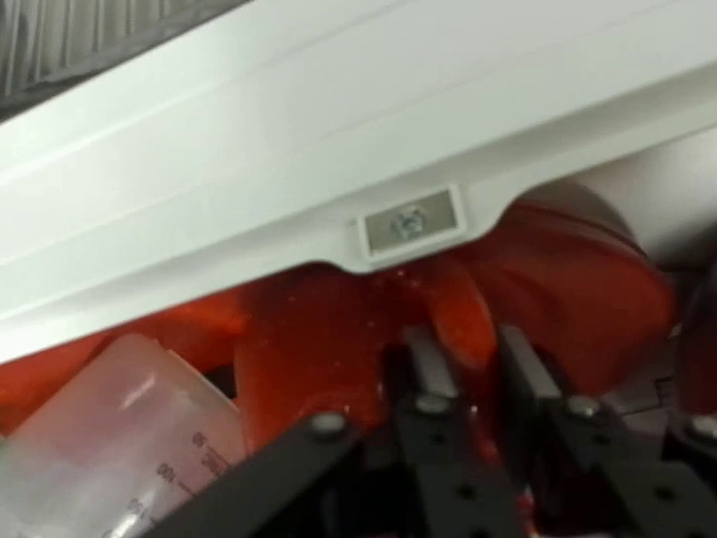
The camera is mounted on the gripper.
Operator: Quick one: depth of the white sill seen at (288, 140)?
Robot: 15.8 centimetres
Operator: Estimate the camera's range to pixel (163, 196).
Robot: 16.6 centimetres
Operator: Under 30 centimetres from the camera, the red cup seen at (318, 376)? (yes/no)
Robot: yes
